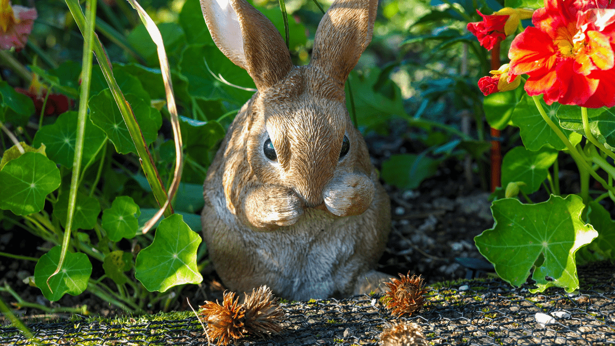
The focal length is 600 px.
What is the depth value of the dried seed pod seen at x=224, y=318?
Somewhere near 332 mm.
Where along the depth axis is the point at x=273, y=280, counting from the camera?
It's 420 mm away.
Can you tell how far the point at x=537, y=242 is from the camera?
Looks like 381 mm.
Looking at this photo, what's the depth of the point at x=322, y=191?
368 mm or so.
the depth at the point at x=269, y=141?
Close to 372 mm.
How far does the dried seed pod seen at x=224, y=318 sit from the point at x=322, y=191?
Around 95 mm, point to point.
